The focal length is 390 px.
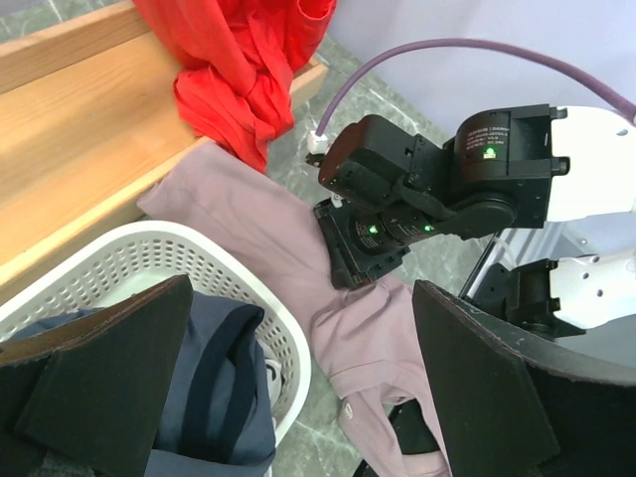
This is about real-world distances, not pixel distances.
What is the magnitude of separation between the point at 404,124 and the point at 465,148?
0.406 m

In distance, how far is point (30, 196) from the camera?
425 millimetres

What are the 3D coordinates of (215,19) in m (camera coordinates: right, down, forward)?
(-0.099, -0.215, 0.374)

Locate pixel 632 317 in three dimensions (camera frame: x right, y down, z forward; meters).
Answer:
(0.533, 0.129, 0.649)

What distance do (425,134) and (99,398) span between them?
0.661 meters

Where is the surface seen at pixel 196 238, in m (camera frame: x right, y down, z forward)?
(-0.117, -0.002, 0.378)

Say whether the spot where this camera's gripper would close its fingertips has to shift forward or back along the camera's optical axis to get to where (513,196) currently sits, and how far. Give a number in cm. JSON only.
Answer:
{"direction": "forward", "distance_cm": 11.1}

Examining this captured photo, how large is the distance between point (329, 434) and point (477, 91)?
21.80 inches

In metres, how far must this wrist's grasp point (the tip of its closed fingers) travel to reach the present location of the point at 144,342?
0.060

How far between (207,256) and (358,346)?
183 mm

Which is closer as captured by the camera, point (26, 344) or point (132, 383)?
point (26, 344)

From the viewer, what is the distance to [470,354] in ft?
0.305

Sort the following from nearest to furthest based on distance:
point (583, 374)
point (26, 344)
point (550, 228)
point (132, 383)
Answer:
point (583, 374)
point (26, 344)
point (132, 383)
point (550, 228)

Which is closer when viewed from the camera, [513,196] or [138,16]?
[513,196]

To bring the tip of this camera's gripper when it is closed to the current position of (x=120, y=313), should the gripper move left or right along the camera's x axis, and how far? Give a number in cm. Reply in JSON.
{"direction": "left", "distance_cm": 4.6}

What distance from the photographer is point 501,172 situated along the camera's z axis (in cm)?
25.1

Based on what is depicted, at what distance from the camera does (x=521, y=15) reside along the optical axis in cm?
52.5

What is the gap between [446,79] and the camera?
25.14 inches

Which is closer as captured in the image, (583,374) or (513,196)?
(583,374)

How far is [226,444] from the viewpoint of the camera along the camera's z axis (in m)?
0.272

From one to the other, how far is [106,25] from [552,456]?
61.9cm

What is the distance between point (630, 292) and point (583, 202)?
16.1 centimetres

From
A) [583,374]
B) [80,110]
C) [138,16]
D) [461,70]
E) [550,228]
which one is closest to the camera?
[583,374]

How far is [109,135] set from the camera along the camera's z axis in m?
0.481

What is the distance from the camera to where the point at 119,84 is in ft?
1.682

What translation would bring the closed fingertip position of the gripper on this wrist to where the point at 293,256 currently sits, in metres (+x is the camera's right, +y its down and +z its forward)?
(-0.023, 0.002, 0.340)

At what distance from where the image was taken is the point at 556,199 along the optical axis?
0.256 meters
